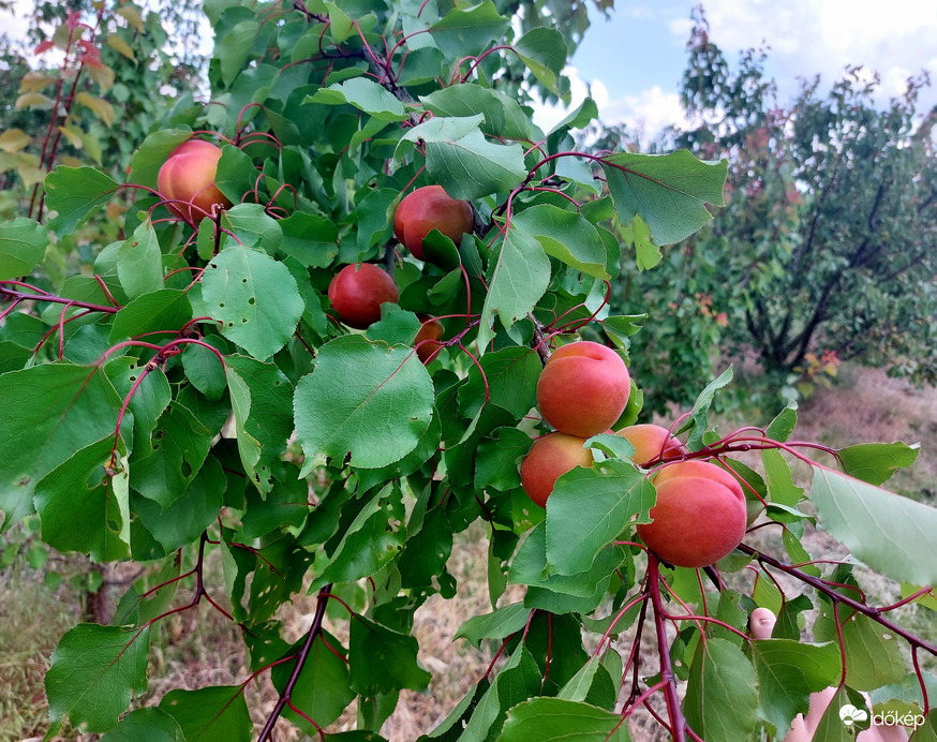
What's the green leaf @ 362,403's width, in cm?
6.3cm
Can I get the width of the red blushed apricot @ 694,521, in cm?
4.9cm
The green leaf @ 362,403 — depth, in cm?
31.9cm
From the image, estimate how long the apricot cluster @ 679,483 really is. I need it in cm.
12.6cm
